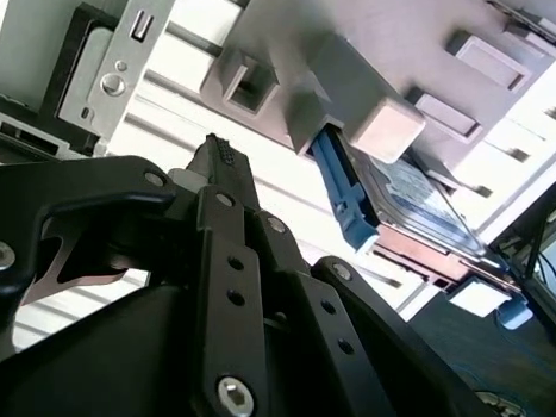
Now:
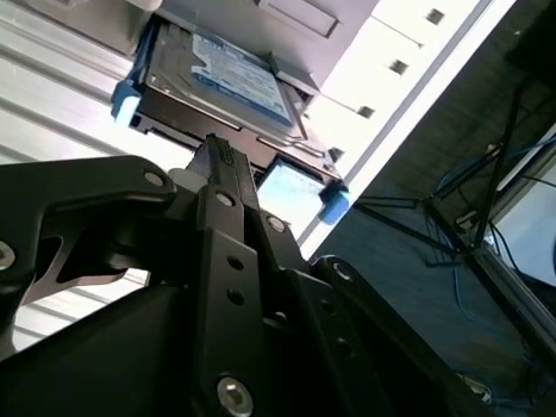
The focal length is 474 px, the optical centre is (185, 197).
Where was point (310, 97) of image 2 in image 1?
[452, 190]
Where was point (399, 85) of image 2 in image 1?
[520, 170]
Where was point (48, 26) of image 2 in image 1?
[215, 119]
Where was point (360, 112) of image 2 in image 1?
[478, 191]
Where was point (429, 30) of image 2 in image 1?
[552, 126]
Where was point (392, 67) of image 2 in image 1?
[512, 154]
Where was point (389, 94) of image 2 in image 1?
[510, 179]
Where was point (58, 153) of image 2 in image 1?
hidden
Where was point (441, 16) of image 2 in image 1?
out of view
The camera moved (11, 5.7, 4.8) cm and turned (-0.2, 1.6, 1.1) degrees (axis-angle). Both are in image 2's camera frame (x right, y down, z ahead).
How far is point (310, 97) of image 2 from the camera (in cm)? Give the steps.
Same point in image 1: (452, 190)
Lens distortion: small
Corrected for the turn = (452, 190) rotated by (0.2, -1.6, -1.1) degrees = (435, 184)
Shift in x = 435 - 310 = 125 px
Pixels from centre = 435 - 185 = 250 px
Depth = (focal length * move right - pixels from centre * move ahead) / shift = (474 * 11 - 250 * 4.8) / 125 = (5214 - 1200) / 125 = 4014 / 125 = 32.1 cm
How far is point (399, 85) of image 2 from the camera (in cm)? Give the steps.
Same point in image 1: (520, 170)
Lens distortion: too large to triangulate
Estimated depth ~ 35.4 cm
